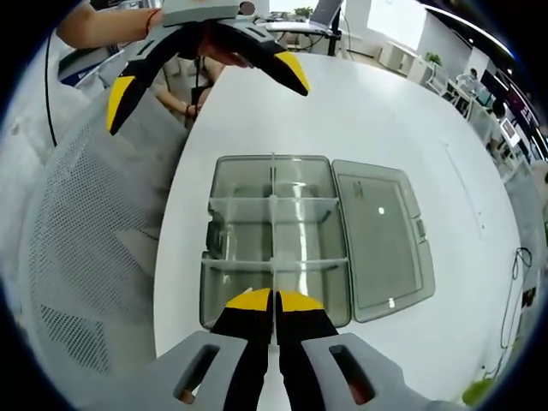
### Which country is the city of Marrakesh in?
Morocco

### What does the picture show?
A wide-angle view shows a gripper with yellow fingertips in front of an open, divided plastic case on a white table.

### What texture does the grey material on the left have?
A fine mesh-like texture

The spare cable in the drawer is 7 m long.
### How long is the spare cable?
The spare cable is 7 m long.

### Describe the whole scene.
An open, see-through plastic case with several compartments sits on a white table, its lid folded out to the right. Black gripper fingers with yellow tips reach in from the bottom, and a similar gripper is at the top left near a person's arm. Behind the table are a laptop and an office-like room with plants and white furniture.

### hey which is further back, the spot at column 253, row 191 or the spot at column 309, row 107
the spot at column 309, row 107

